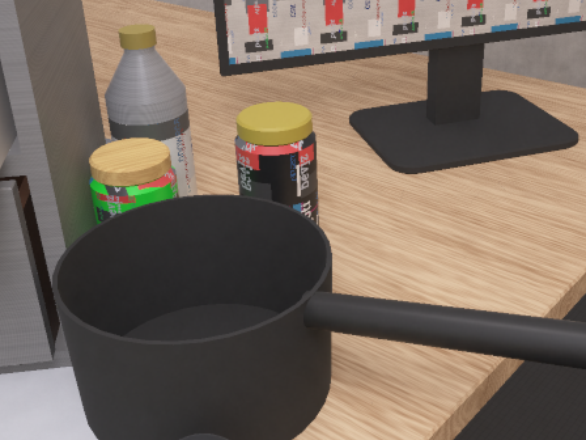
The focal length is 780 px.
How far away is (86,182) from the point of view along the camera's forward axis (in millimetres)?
600

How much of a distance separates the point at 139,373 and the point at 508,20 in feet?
1.926

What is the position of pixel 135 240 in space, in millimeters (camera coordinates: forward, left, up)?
(555, 111, -14)

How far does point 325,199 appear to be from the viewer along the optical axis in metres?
0.753

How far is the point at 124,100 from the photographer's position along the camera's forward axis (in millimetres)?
650

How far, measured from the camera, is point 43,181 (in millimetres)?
482

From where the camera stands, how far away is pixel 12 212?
0.477 meters

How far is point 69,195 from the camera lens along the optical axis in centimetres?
53.3

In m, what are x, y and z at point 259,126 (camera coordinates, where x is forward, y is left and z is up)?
(0.588, 0.025, 0.070)

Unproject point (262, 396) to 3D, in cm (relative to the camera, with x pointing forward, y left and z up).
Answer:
(44.7, 1.7, -9.9)

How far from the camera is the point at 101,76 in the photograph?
110.5 centimetres

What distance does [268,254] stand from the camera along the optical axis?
0.568 metres

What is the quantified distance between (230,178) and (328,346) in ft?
1.115

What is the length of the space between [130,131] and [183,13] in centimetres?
79.1

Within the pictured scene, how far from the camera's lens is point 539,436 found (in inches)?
63.80
